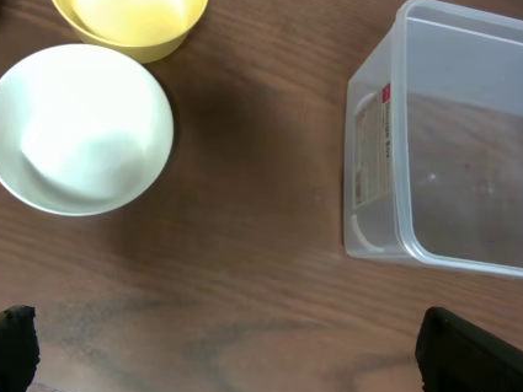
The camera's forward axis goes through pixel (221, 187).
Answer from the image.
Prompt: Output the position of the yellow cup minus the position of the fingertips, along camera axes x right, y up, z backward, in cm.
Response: [-7.7, 18.8, -24.4]

